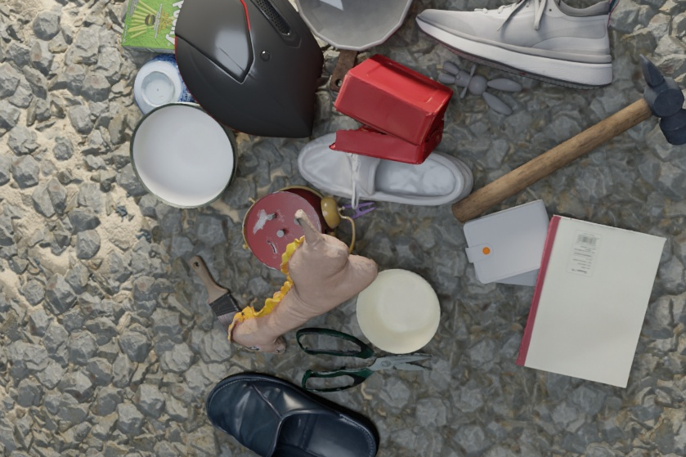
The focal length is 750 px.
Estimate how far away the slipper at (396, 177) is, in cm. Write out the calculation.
Edges: (297, 158), (470, 191)
Actual size across the view ≈ 24.2 cm
Size in the image = √((470 - 297)² + (191 - 158)²) = 176 px
Depth = focal length · actual size / size in the image = 750 · 24.2 / 176 = 103.1 cm
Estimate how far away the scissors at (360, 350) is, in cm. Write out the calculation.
Edges: (307, 354), (428, 354)
Actual size across the view ≈ 16.9 cm
Size in the image = 428 - 307 = 121 px
Depth = focal length · actual size / size in the image = 750 · 16.9 / 121 = 104.8 cm
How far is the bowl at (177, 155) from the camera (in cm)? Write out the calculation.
Edges: (130, 155), (235, 155)
Actual size across the view ≈ 15.1 cm
Size in the image = 235 - 130 = 105 px
Depth = focal length · actual size / size in the image = 750 · 15.1 / 105 = 107.9 cm
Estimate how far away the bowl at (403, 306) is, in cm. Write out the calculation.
Edges: (398, 268), (398, 354)
Actual size across the view ≈ 11.9 cm
Size in the image = 354 - 268 = 86 px
Depth = focal length · actual size / size in the image = 750 · 11.9 / 86 = 103.8 cm
